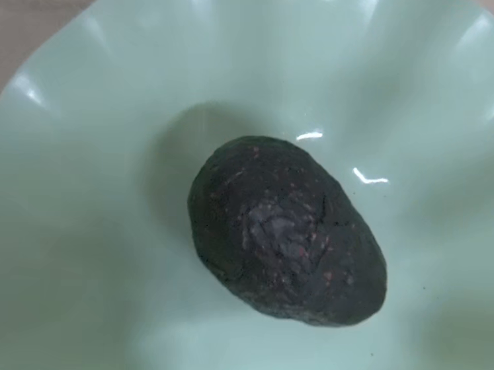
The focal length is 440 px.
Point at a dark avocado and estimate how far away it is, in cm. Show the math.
Location: (283, 238)
Edge pixels: (205, 162), (369, 316)
Size in pixels = sqrt((369 - 205)^2 + (316 - 162)^2) = 225 px
True size ≈ 8.5 cm
Distance = focal length * true size / size in pixels = 440 * 8.5 / 225 = 16.6 cm
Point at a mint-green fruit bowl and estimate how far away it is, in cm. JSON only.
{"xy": [301, 39], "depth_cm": 18.7}
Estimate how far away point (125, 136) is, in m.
0.171
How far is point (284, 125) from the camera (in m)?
0.209
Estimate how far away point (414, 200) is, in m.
0.215
